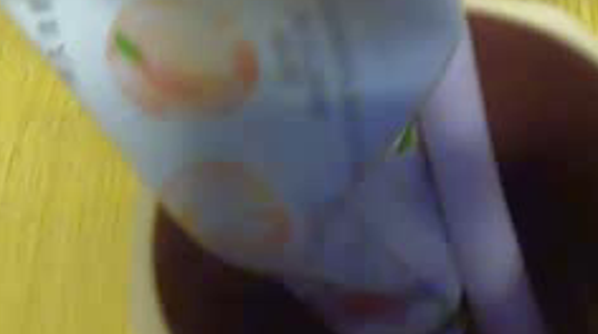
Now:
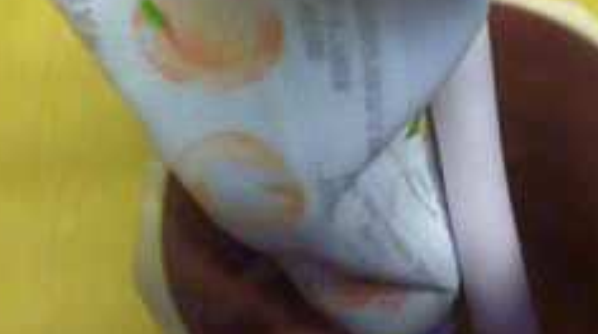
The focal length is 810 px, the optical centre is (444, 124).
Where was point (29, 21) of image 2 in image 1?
out of view
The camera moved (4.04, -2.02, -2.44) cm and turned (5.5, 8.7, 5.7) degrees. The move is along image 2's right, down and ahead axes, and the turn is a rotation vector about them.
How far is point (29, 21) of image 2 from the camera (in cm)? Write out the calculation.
Same point in image 1: out of view, so can't triangulate
Estimated depth ≈ 29.7 cm
